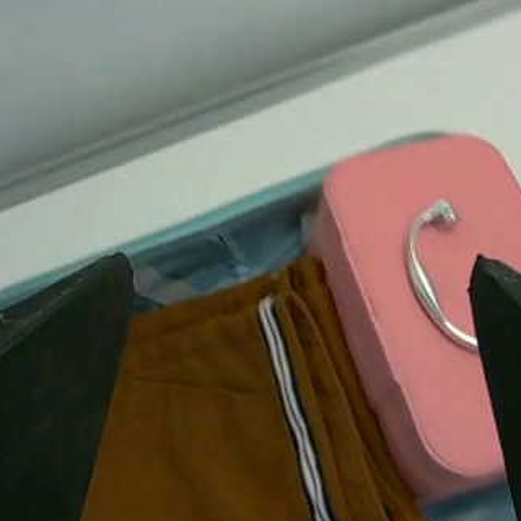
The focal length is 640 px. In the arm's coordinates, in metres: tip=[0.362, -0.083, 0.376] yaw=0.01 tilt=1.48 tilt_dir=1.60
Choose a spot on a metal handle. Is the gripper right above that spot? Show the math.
Metal handle: pixel (420, 277)
Going straight down, the gripper lands at: (405, 484)
Gap right in the picture ≈ 0.022 m
Gap up in the picture ≈ 0.092 m
Picture right, in the arm's axes = (cos(yaw), sin(yaw)) = (cos(0.01), sin(0.01)) = (1.000, 0.010)
Picture up, in the arm's axes = (-sin(yaw), cos(yaw)) = (-0.010, 1.000)
Move = gap right × picture right + gap up × picture up = 0.022 × (1.000, 0.010) + 0.092 × (-0.010, 1.000) = (0.021, 0.092) m
New position = tip + move = (0.362, -0.083) + (0.021, 0.092) = (0.383, 0.009) m
Length of the move = √(0.021² + 0.092²) = 0.094 m
Lined up (within 0.02 m)? 0.094 ≥ 0.02, so no
